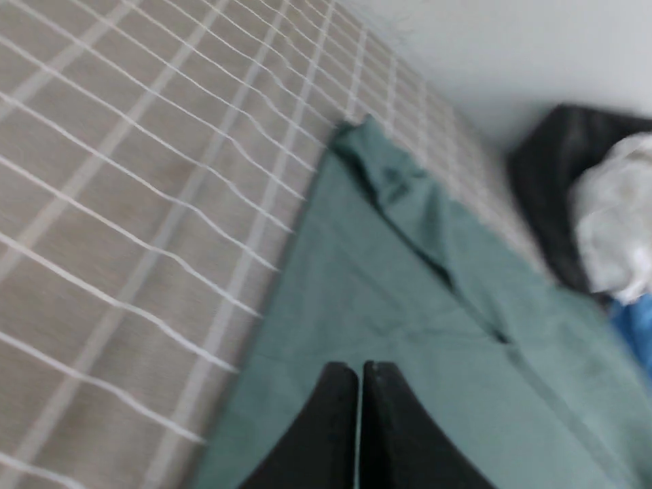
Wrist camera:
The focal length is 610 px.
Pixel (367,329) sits 15.3 inches from the camera.
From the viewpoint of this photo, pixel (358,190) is 18.8 inches away.
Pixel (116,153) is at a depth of 13.0 inches.
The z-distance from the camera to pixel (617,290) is 27.0 inches.
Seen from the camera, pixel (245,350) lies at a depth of 12.1 inches.
